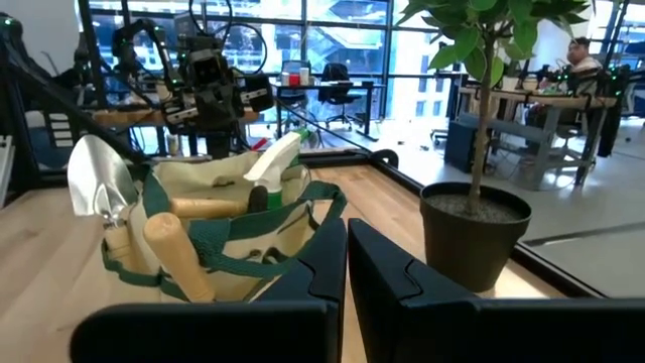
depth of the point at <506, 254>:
14in
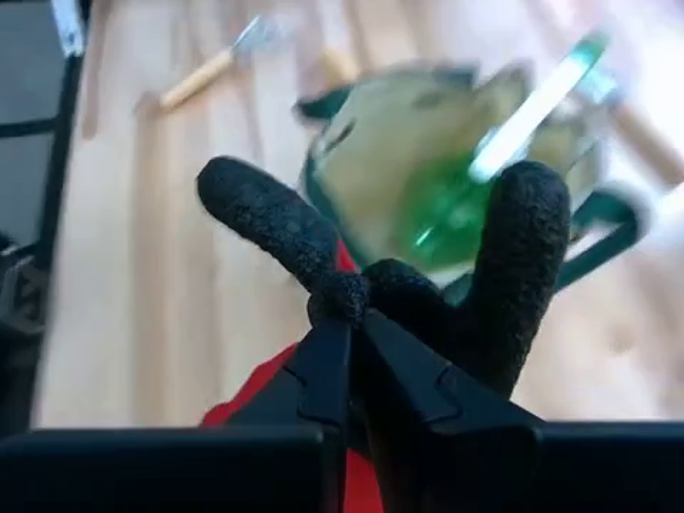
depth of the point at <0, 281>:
12in
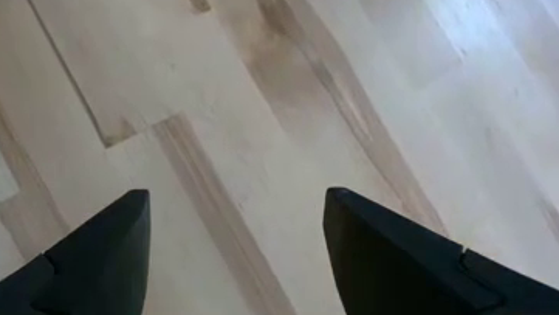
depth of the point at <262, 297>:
10in
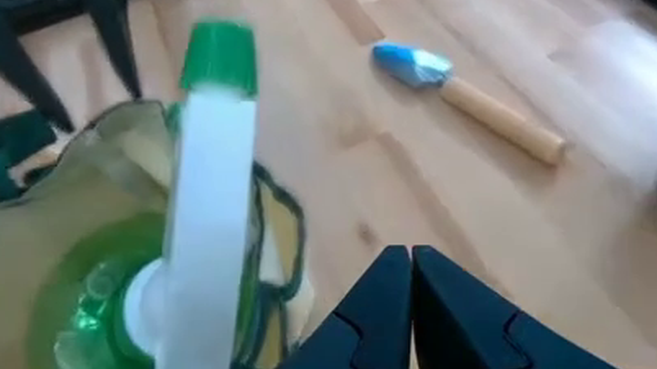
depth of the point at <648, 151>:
12in
